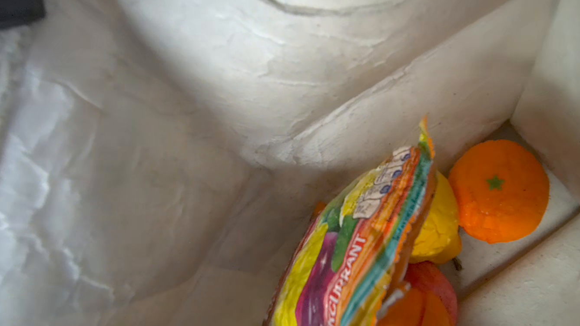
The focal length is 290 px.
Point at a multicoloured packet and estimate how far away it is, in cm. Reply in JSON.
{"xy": [350, 257], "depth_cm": 9.4}
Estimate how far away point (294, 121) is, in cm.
14.5
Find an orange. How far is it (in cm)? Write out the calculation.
Pixel: (498, 179)
Edge pixels: (489, 141), (513, 240)
Span in the image = √((513 - 489)² + (240 - 141)²) = 102 px
Real span ≈ 6.8 cm
Depth = focal length · real span / span in the image = 290 · 6.8 / 102 = 19.3 cm
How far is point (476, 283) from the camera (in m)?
0.236
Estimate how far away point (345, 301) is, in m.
0.085
